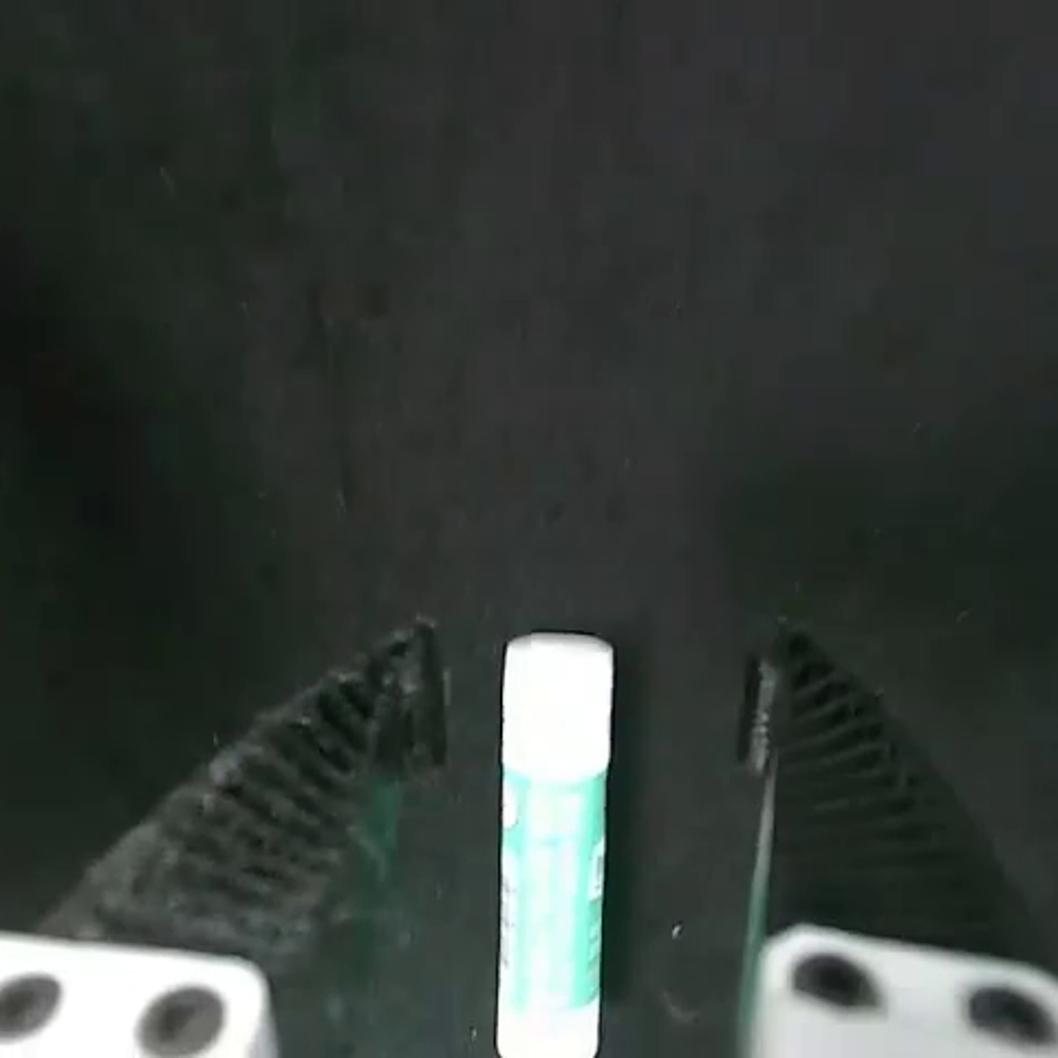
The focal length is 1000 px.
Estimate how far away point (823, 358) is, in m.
0.198
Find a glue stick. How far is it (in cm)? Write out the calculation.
Pixel: (554, 862)
Endpoints: (501, 844), (604, 847)
Apparent size = √((604 − 501)² + (847 − 844)²) = 103 px
Actual size ≈ 2.1 cm
Depth = focal length × actual size / apparent size = 1000 × 2.1 / 103 = 20.4 cm
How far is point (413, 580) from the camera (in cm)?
20.7
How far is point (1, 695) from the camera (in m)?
0.209
